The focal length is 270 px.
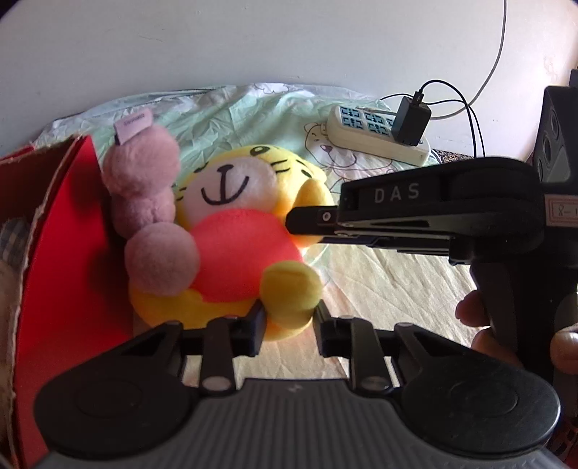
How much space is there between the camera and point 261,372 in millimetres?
181

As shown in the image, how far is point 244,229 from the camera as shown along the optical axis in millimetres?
168

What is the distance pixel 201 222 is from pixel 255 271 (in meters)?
0.054

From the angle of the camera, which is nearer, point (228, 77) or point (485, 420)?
point (485, 420)

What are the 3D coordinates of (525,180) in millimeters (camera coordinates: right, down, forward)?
(62, -16, 52)

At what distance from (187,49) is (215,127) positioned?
0.209 metres

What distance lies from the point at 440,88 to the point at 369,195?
709 millimetres

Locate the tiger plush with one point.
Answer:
[234, 231]

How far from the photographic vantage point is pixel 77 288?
0.329 feet

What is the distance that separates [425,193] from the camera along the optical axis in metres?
0.075

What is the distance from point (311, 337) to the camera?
0.204 m

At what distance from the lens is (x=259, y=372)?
0.180 metres

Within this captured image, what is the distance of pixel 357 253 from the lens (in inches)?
10.48

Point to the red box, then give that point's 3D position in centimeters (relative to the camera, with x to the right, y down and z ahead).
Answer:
(68, 231), at (-11.4, -0.4, 9.8)

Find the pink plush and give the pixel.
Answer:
(144, 202)

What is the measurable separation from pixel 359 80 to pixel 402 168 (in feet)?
0.951

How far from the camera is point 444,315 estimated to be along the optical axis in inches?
9.21

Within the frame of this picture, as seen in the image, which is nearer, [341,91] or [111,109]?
[111,109]

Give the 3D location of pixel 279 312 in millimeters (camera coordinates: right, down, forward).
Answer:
(-9, 35, 127)

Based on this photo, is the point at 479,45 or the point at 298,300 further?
the point at 479,45
